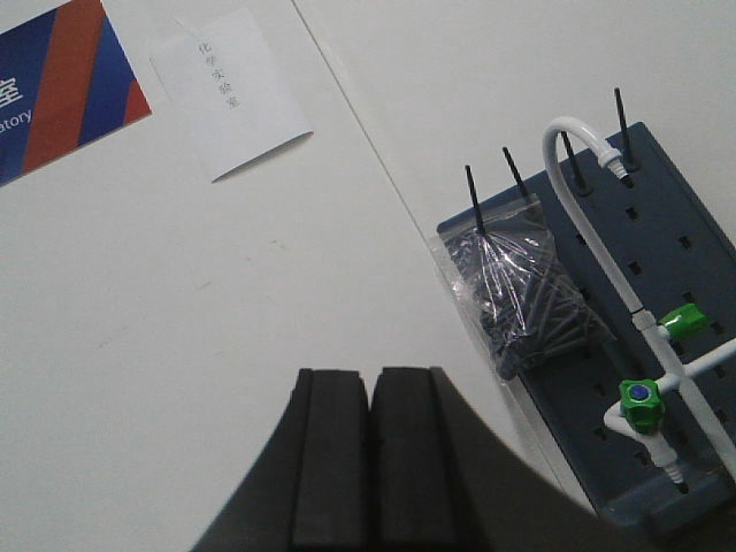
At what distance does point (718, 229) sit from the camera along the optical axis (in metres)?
0.924

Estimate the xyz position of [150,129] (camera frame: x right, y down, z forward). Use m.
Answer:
(-0.411, -0.247, 1.059)

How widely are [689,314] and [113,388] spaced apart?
0.890 m

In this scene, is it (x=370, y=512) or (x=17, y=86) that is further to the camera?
(x=17, y=86)

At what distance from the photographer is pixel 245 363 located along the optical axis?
3.141 ft

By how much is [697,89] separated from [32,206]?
1208mm

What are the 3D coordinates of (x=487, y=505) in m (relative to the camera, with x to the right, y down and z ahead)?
(0.015, 0.031, 0.072)

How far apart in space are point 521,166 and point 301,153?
0.393 m

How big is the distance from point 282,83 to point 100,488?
0.767 meters

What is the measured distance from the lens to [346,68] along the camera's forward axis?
106.1 centimetres

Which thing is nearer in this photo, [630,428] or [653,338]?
[630,428]

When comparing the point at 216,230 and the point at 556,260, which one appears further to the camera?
the point at 216,230

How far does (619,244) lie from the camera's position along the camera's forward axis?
93.5 cm

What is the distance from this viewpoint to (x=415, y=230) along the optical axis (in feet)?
3.250

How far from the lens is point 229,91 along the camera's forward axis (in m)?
1.068

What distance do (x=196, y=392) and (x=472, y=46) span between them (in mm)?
790

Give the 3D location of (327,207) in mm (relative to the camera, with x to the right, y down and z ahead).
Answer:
(-78, -96, 1009)

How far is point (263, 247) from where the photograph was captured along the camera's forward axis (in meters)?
0.999

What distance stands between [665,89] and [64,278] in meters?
1.111

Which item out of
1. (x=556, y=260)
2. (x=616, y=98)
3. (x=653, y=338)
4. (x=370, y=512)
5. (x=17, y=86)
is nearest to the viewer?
(x=370, y=512)

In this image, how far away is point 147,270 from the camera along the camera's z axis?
1.001 meters

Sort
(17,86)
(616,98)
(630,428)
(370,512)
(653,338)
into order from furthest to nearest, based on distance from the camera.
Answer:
(17,86), (616,98), (653,338), (630,428), (370,512)

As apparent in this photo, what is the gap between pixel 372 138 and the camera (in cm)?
102.9
